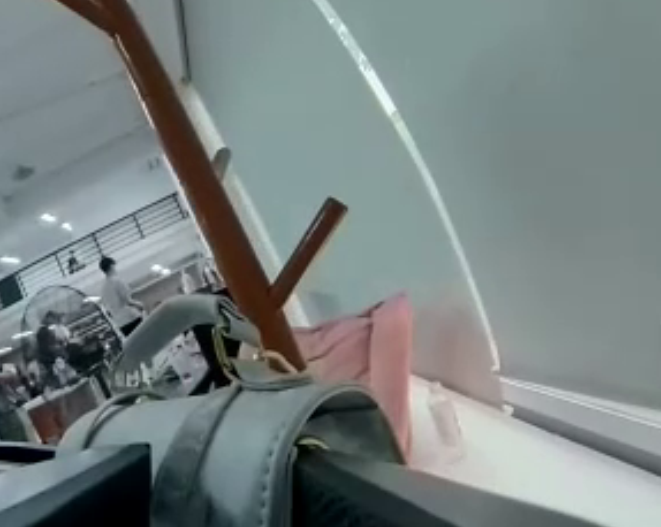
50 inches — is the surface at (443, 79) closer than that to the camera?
Yep.
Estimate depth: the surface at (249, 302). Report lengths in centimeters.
26.4 centimeters.
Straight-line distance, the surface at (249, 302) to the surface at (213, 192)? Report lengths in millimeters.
About 94 millimeters apart.
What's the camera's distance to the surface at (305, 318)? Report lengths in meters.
Depth: 2.453 meters.
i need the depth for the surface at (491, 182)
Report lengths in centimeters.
About 61.2 centimeters.
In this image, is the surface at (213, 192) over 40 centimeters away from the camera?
Nope.
